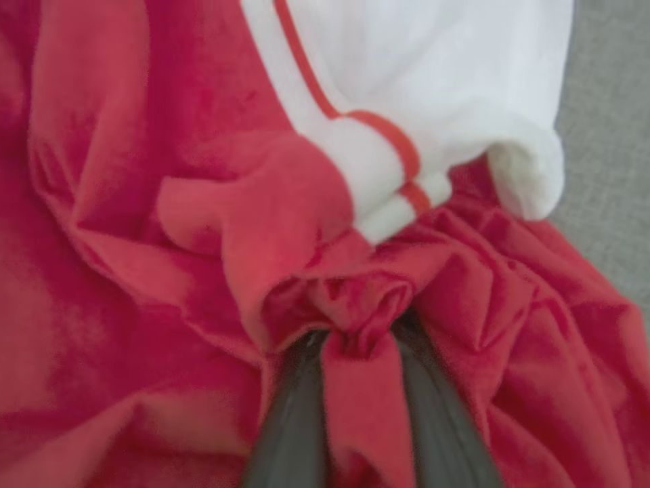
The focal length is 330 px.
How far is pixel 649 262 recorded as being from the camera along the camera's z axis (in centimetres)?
10.7

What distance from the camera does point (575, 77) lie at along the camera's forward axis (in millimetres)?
126

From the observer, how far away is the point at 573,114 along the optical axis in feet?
0.400

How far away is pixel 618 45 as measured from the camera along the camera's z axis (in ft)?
0.419

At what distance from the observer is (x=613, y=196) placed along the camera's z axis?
0.372 ft

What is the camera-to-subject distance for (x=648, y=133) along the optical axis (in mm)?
117

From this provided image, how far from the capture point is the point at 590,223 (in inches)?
4.43
